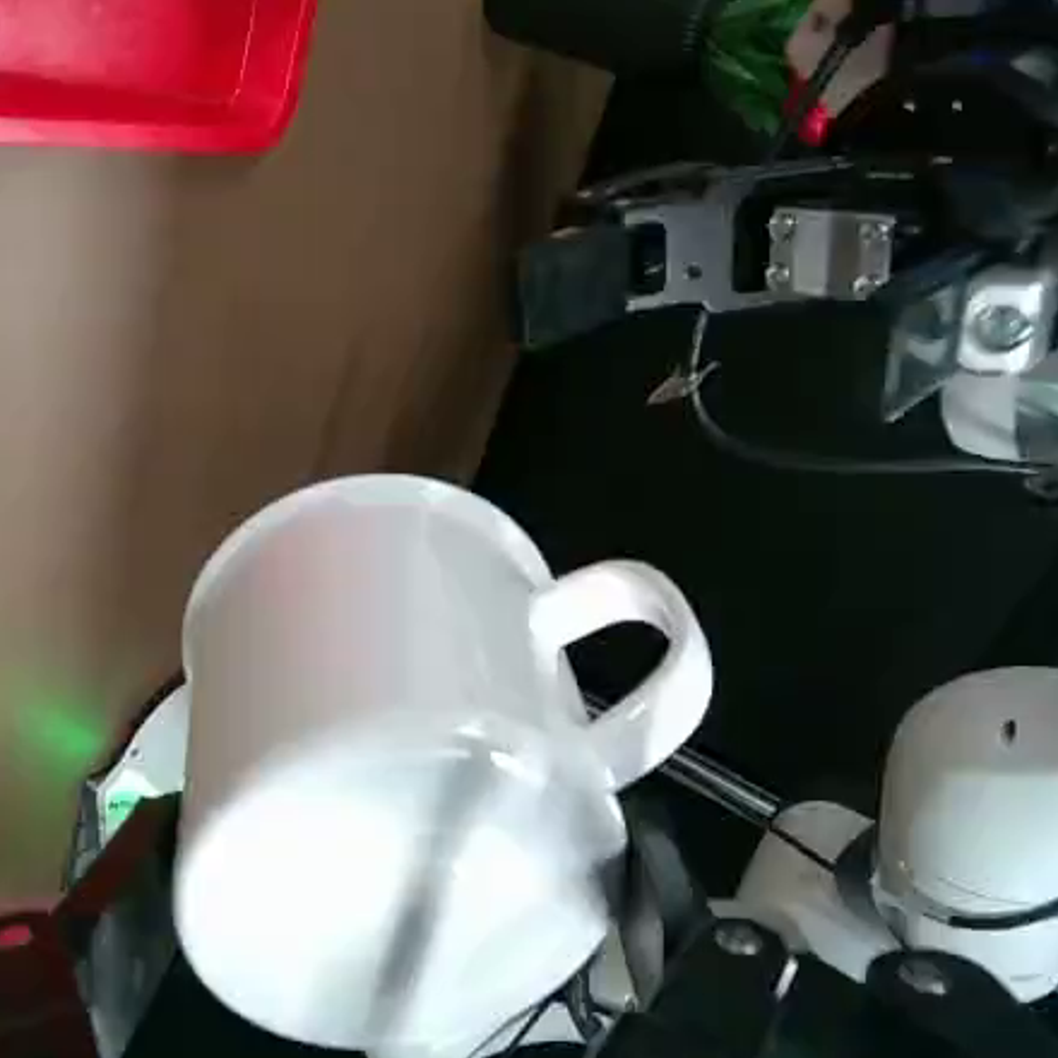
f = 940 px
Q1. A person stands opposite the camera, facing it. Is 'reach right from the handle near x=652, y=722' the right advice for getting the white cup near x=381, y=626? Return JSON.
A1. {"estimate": "yes"}

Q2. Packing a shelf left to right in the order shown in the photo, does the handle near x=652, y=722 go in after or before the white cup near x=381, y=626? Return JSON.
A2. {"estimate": "after"}

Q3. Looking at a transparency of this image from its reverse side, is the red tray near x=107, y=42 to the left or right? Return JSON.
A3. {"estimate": "right"}

